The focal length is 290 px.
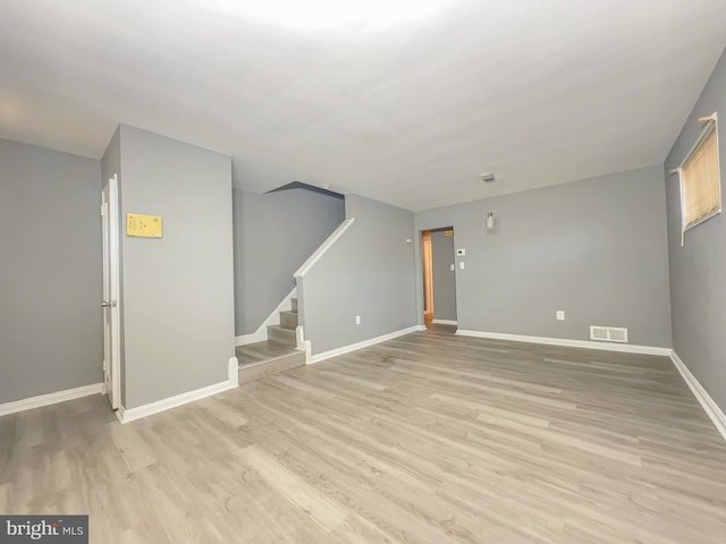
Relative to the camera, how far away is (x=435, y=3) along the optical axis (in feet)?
4.56

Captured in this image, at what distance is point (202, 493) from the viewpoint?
1.53 meters

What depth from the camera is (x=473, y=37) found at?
1.58 m

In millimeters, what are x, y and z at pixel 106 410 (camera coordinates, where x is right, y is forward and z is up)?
(-2261, 2568, -1223)

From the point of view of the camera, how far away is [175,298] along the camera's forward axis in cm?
263

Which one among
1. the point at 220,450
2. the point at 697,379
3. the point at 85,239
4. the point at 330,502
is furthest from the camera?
the point at 85,239

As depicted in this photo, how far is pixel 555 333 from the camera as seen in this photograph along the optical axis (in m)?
4.38

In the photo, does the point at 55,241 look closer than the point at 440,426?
No

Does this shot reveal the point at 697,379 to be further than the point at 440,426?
Yes

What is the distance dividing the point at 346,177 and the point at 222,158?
1.48 meters

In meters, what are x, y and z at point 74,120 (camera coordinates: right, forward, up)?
(-2.30, 2.32, 1.21)

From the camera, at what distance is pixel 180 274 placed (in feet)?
8.80

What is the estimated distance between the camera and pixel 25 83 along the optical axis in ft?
6.17

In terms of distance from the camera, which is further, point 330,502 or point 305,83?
point 305,83

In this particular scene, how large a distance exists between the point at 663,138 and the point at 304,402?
433cm

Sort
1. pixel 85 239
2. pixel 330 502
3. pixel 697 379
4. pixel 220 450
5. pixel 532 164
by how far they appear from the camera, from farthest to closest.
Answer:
pixel 532 164
pixel 85 239
pixel 697 379
pixel 220 450
pixel 330 502

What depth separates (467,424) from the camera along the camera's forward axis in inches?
85.0

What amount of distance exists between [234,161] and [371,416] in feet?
9.59

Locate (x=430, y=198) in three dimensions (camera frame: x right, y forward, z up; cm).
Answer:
(115, 499, 125)

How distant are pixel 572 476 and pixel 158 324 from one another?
3.13 meters

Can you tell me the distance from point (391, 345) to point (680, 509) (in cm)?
352

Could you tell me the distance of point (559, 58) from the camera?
5.75 feet

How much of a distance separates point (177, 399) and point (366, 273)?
2.98m
